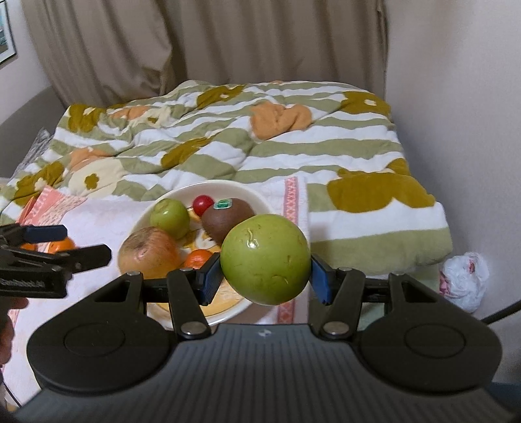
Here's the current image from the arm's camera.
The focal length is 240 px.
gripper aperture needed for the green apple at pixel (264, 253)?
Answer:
About 4.7 cm
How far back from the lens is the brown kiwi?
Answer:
About 27.1 cm
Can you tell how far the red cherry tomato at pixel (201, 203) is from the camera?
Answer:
About 31.0 cm
